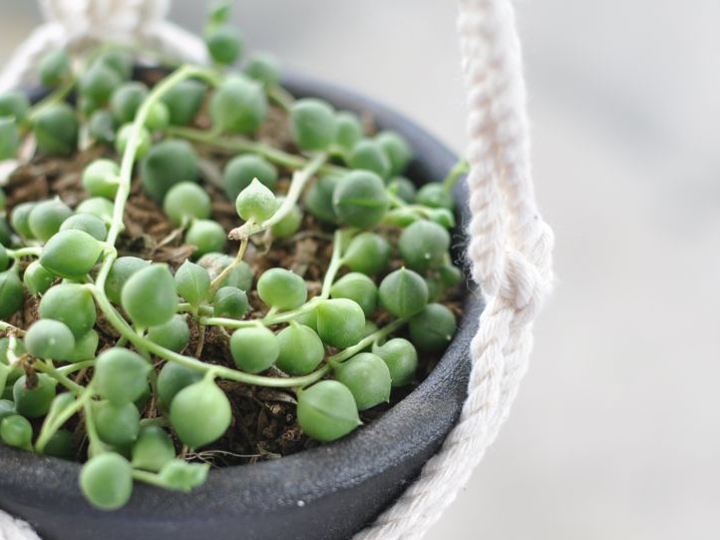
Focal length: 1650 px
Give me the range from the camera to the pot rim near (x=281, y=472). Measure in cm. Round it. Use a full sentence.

The pot rim near (x=281, y=472) has a depth from the camera of 28 centimeters.

